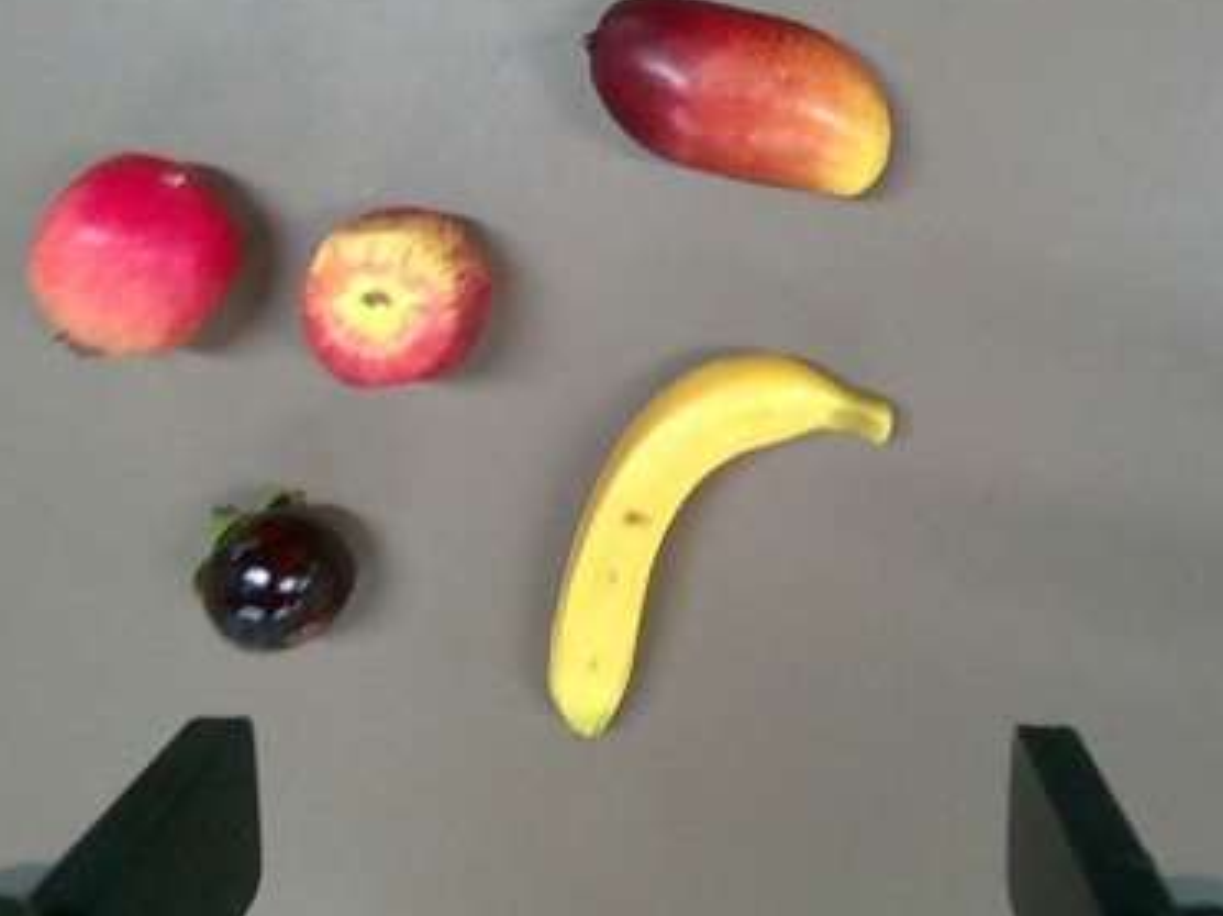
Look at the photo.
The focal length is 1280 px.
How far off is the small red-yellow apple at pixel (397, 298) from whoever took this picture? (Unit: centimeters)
~48.3 centimeters
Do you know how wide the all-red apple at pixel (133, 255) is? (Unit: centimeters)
~8.2 centimeters
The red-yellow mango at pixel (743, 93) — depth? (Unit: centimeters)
~47.2 centimeters
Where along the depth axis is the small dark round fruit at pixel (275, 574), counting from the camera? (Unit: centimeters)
~51.8 centimeters
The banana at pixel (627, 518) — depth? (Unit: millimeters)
~511 millimeters
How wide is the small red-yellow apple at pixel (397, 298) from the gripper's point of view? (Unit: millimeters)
~70 millimeters
